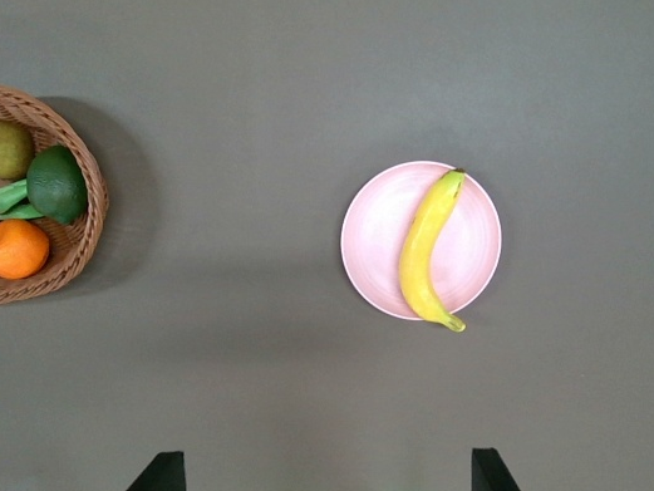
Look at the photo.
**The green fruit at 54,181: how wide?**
64 mm

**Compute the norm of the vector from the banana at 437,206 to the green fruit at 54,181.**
441 mm

